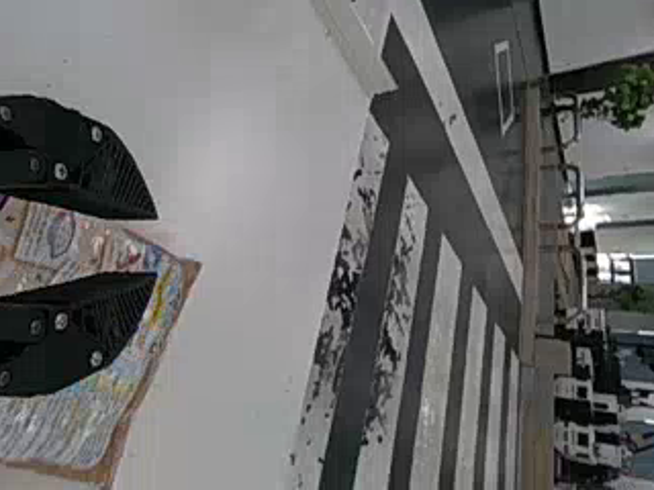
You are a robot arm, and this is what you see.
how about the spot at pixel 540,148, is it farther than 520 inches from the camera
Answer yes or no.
no
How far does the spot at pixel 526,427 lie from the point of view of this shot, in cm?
I'd say 585.5 centimeters.
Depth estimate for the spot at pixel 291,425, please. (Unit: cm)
Around 49.6 centimeters.
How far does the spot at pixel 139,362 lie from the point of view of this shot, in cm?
Approximately 28.5 centimeters.
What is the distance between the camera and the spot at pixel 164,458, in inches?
13.7 inches or so.
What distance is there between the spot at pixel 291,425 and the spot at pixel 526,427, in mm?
My estimate is 6309 millimeters.
